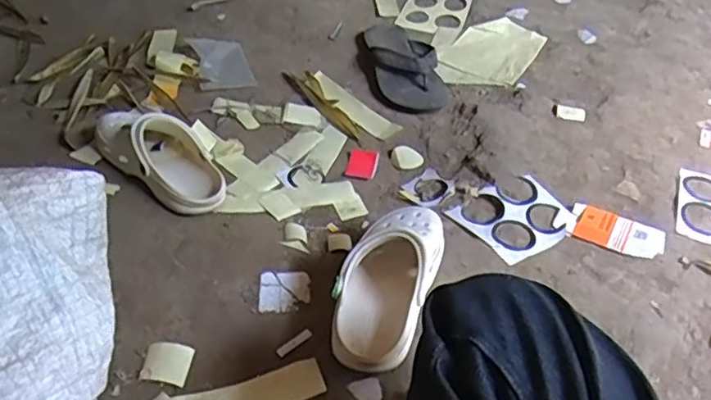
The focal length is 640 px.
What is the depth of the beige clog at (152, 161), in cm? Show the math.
Edge pixels: (104, 114), (220, 206)
Real size ≈ 20.6 cm
Size in the image = √((220 − 104)² + (206 − 114)²) = 148 px
Distance from the camera = focal length × real size ÷ size in the image = 640 × 20.6 ÷ 148 = 89.1 cm
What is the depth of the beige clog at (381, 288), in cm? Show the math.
Edge pixels: (413, 205), (352, 369)
Real size ≈ 19.8 cm
Size in the image = √((413 − 352)² + (369 − 205)²) = 175 px
Distance from the camera = focal length × real size ÷ size in the image = 640 × 19.8 ÷ 175 = 72.4 cm
